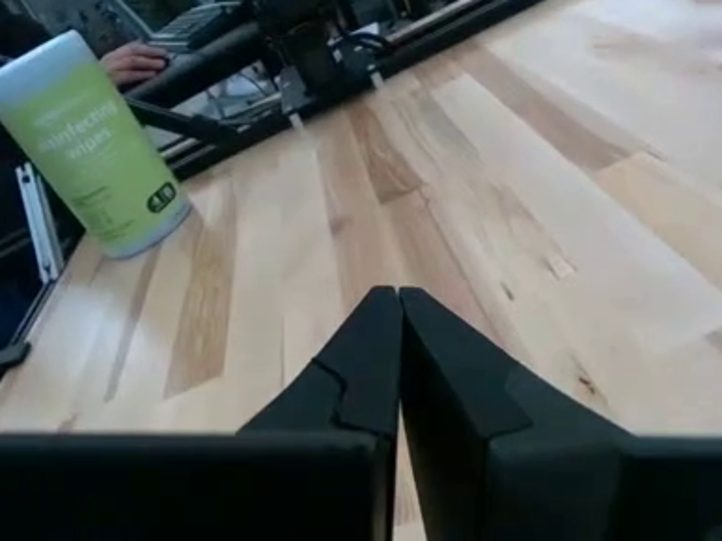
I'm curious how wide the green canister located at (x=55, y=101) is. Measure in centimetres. It measures about 10.1 cm.
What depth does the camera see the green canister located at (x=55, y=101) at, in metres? Around 0.551 m.
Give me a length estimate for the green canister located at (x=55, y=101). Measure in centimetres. I make the green canister located at (x=55, y=101) about 21.1 cm.
